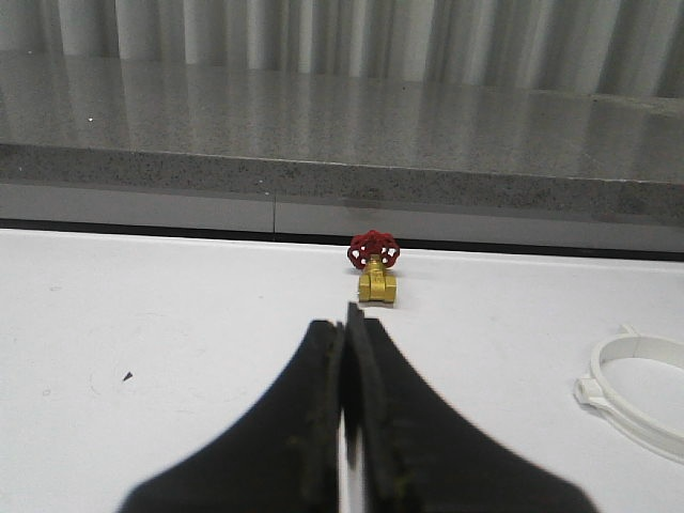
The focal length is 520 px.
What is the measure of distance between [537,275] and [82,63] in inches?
36.36

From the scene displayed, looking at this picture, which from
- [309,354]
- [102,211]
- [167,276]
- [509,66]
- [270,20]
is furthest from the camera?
[509,66]

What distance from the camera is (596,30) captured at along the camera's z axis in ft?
3.51

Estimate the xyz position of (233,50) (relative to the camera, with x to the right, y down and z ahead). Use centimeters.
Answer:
(-22.4, -37.2, 107.7)

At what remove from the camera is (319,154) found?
571 mm

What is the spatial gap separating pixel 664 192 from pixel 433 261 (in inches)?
9.86

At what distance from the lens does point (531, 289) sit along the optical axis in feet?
1.73

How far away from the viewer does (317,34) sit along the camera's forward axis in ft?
3.41

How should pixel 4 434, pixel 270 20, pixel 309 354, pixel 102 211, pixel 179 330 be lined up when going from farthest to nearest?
pixel 270 20, pixel 102 211, pixel 179 330, pixel 4 434, pixel 309 354

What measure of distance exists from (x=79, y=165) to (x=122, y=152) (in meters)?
0.05

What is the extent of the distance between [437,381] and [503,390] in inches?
1.91

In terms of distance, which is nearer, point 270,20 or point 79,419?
point 79,419

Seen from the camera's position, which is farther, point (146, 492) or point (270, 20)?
point (270, 20)

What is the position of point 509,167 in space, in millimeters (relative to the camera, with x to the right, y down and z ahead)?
(179, -71, 567)

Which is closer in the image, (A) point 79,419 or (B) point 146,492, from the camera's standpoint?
(B) point 146,492

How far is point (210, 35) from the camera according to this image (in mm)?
1062

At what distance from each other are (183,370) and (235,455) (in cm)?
34.5

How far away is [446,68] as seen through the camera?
43.71 inches

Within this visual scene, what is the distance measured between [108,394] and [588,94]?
3.411 ft

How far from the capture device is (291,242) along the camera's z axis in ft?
1.96

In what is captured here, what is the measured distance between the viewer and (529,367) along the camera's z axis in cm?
41.6

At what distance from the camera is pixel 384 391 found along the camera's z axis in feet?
0.28

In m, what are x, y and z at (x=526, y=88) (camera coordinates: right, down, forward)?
(0.380, -0.300, 1.093)
